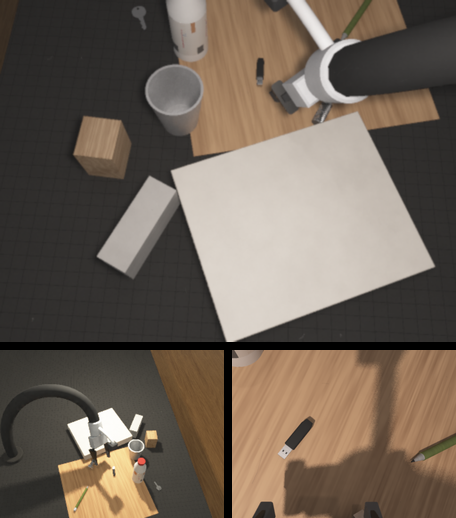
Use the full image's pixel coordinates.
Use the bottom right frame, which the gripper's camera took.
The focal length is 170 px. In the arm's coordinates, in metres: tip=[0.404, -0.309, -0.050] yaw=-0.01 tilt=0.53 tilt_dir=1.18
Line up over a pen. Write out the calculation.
Pen: at (437, 448)
Spot straight below the gripper: (312, 494)
Offset right in the image ≈ 0.141 m
Offset up in the image ≈ 0.047 m
Image right, in the arm's axes = (cos(yaw), sin(yaw)) = (cos(-0.01), sin(-0.01)) = (1.000, -0.010)
Image up, in the arm's axes = (-sin(yaw), cos(yaw)) = (0.010, 1.000)
Move = offset right · image right + offset up · image up = 0.141 · (1.000, -0.010) + 0.047 · (0.010, 1.000) = (0.141, 0.046) m
New position = tip + move = (0.404, -0.309) + (0.141, 0.046) = (0.545, -0.263) m
Length of the move = √(0.141² + 0.046²) = 0.148 m
Already lined up (within 0.02 m)? 0.148 ≥ 0.02, so no
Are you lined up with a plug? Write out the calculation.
Plug: at (295, 438)
Spot straight below the gripper: (312, 494)
Offset right in the image ≈ -0.018 m
Offset up in the image ≈ 0.055 m
Image right, in the arm's axes = (cos(yaw), sin(yaw)) = (cos(-0.01), sin(-0.01)) = (1.000, -0.010)
Image up, in the arm's axes = (-sin(yaw), cos(yaw)) = (0.010, 1.000)
Move = offset right · image right + offset up · image up = -0.018 · (1.000, -0.010) + 0.055 · (0.010, 1.000) = (-0.017, 0.055) m
New position = tip + move = (0.404, -0.309) + (-0.017, 0.055) = (0.387, -0.254) m
Length of the move = √((-0.017)² + 0.055²) = 0.058 m
Lined up (within 0.02 m)? 0.058 ≥ 0.02, so no
